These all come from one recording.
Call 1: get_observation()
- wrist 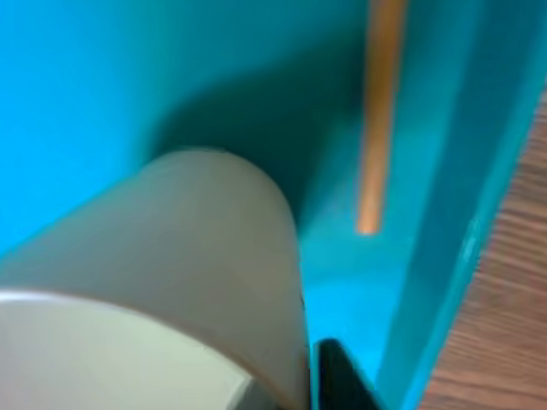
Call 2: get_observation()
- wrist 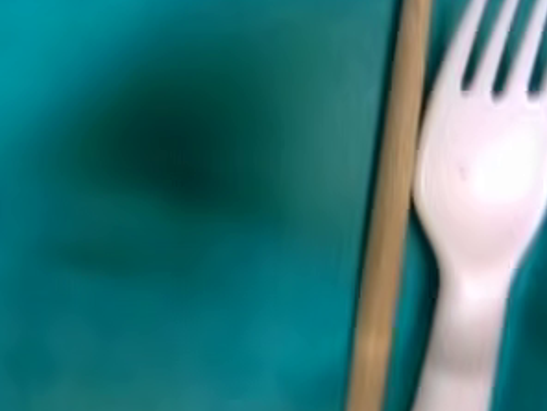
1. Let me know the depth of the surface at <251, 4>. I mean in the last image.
It's roughly 0.126m from the lens.
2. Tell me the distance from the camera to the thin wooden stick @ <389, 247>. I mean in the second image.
The thin wooden stick @ <389, 247> sits about 0.129m away.
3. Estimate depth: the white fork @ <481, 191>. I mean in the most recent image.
I'd say 0.124m.
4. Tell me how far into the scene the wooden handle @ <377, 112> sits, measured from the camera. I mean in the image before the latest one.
Depth: 0.117m.
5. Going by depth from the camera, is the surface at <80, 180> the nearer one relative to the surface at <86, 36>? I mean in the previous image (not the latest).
no
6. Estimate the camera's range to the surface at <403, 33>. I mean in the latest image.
0.125m from the camera.
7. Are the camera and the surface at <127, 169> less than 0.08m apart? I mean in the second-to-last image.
no
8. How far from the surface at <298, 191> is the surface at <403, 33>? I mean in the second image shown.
~0.036m
